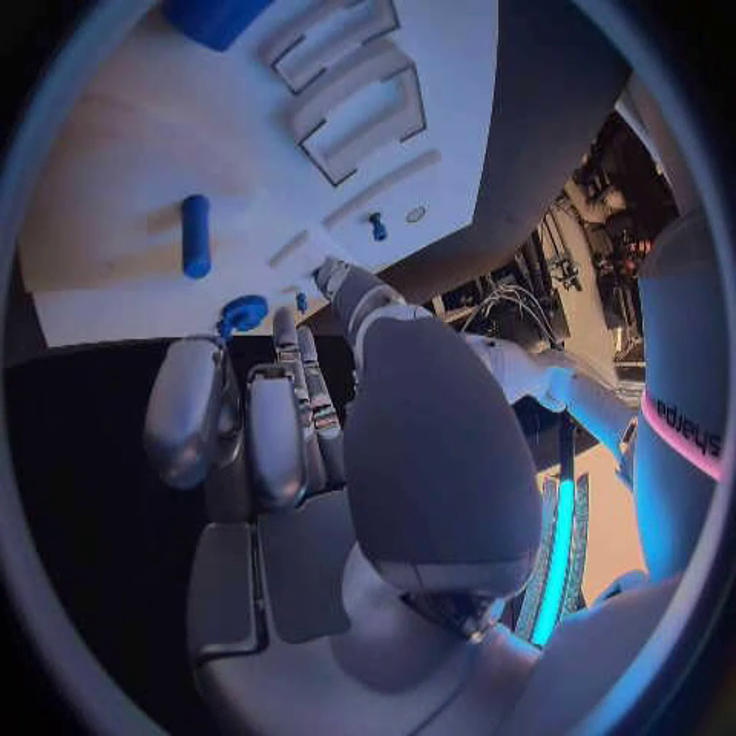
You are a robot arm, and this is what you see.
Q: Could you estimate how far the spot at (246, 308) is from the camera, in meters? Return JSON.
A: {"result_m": 0.226}
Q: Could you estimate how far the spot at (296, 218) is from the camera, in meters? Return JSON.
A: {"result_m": 0.153}
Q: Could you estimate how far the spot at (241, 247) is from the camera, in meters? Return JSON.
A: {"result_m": 0.153}
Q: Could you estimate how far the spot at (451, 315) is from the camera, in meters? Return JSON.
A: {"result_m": 1.399}
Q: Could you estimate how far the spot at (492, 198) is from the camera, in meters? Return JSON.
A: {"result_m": 0.214}
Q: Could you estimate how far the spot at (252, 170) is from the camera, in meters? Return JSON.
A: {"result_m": 0.097}
